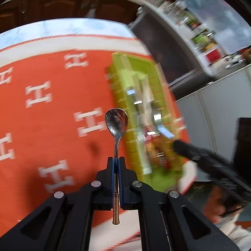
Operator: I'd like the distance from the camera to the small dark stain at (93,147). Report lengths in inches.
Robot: ~7.7 in
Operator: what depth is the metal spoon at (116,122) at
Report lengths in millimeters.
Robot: ~130 mm
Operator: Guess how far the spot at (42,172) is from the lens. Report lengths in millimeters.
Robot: ~140 mm
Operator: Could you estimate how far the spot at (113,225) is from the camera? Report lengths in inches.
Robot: ~6.7 in
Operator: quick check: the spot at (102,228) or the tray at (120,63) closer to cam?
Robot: The spot at (102,228)
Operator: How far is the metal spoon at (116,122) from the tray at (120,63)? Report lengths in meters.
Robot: ~0.161 m
